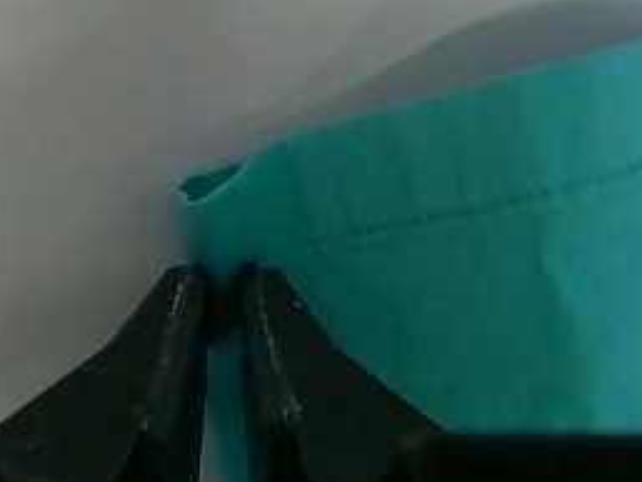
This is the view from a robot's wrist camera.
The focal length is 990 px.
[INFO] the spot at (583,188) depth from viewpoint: 16 cm
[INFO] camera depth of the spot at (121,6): 14 cm
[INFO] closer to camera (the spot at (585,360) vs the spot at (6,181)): the spot at (6,181)
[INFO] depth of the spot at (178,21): 14 cm
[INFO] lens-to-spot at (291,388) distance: 10 cm
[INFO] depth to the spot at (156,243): 15 cm
